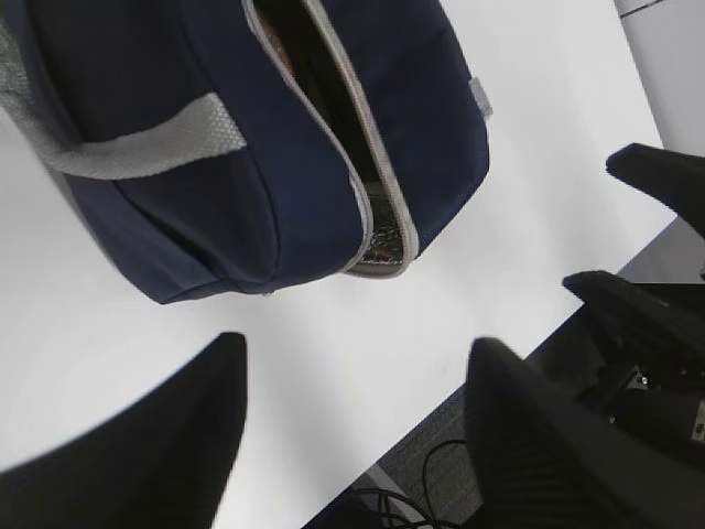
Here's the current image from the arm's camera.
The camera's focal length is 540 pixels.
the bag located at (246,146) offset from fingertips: 3.4 cm left, 4.3 cm up, 5.9 cm forward
